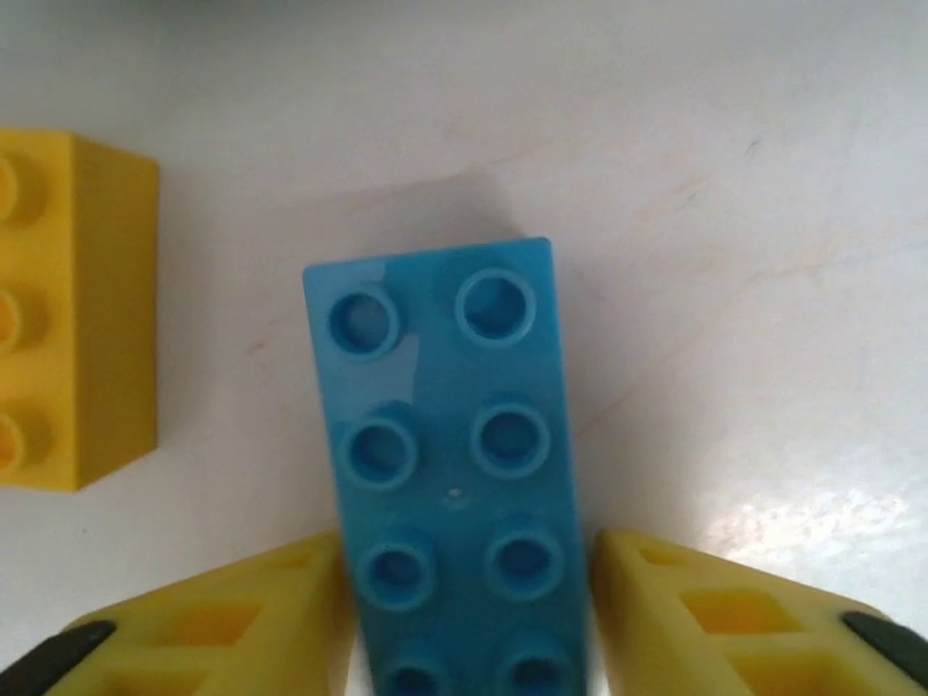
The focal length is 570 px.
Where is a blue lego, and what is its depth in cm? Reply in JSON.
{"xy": [437, 344], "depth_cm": 7.1}
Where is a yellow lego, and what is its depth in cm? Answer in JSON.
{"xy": [79, 199], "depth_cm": 7.2}
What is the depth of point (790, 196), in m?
0.09
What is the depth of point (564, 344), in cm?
9.0
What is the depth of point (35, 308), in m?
0.07
